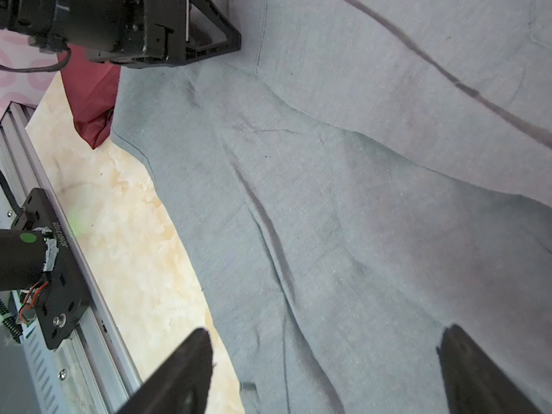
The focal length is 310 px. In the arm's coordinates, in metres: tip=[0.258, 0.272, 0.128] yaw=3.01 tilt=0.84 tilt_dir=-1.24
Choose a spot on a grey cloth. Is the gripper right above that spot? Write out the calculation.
Grey cloth: at (452, 149)
Where the gripper would land: (401, 299)
Gap right in the image: about 0.039 m
Gap up in the image: about 0.087 m
Image right, in the arm's axes = (cos(yaw), sin(yaw)) = (cos(3.01), sin(3.01)) = (-0.991, 0.131)
Image up, in the arm's axes = (-sin(yaw), cos(yaw)) = (-0.131, -0.991)
Move = gap right * image right + gap up * image up = 0.039 * (-0.991, 0.131) + 0.087 * (-0.131, -0.991) = (-0.050, -0.081) m
Target = tip + move = (0.258, 0.272) + (-0.050, -0.081) = (0.208, 0.191) m
Length of the move = sqrt((-0.050)^2 + (-0.081)^2) = 0.095 m
Lined up (within 0.02 m)? 0.095 >= 0.02, so no
